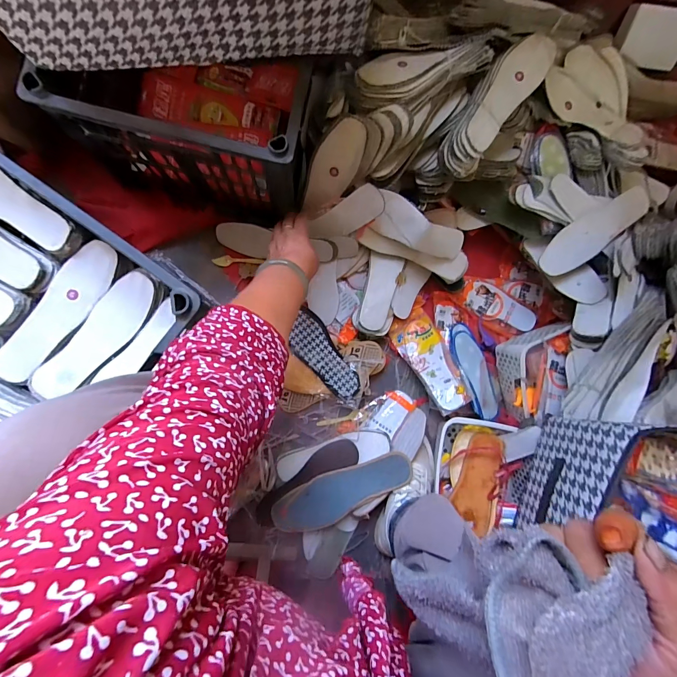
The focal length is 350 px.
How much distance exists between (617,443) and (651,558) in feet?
1.147

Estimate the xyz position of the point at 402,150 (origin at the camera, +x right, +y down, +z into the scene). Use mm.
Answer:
(106, -310, 575)

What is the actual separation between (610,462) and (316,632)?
42.2 cm

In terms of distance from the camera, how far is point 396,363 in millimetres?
728

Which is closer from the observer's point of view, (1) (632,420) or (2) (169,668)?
(2) (169,668)

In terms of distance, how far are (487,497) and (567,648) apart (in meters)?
0.536

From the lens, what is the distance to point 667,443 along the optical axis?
52.1cm

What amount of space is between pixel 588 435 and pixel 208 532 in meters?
0.538

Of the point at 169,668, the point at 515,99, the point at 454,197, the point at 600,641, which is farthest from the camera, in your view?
the point at 454,197

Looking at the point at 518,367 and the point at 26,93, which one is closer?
the point at 26,93

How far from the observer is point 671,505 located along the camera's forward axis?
505mm

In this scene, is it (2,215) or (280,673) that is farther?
(2,215)

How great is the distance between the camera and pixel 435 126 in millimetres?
586

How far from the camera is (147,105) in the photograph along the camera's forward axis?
63.0 centimetres

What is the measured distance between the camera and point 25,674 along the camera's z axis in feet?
0.303

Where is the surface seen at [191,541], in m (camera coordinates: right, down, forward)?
(-0.068, 0.094, 0.161)

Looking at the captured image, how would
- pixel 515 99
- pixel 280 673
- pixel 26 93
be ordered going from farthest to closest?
pixel 515 99
pixel 26 93
pixel 280 673

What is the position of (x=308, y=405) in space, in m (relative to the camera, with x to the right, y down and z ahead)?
(-0.059, 0.134, 0.695)

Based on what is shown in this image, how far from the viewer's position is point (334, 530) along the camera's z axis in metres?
0.675

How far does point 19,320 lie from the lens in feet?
1.653

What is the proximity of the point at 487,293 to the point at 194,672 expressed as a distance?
2.500 feet

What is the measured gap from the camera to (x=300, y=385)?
676mm

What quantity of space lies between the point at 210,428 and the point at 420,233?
509mm
